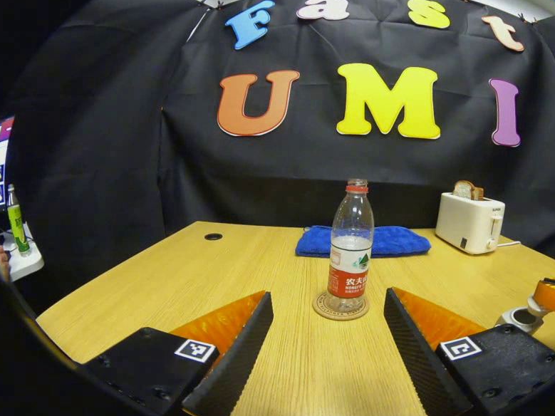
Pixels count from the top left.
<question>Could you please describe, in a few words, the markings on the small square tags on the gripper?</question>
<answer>Black and white blocky pattern</answer>
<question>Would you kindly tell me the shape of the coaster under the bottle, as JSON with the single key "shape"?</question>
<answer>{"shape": "round"}</answer>
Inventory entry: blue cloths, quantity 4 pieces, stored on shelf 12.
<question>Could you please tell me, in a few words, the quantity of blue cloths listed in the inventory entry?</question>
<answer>4 pieces</answer>
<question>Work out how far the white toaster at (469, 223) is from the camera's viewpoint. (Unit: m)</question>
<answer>About 0.415 metres from the camera.</answer>
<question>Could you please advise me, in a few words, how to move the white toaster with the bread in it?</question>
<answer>Unplug it and keep it upright</answer>
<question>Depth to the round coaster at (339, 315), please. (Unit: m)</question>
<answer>Maybe 0.290 metres.</answer>
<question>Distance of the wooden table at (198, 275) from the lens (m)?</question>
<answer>It's about 0.426 metres away.</answer>
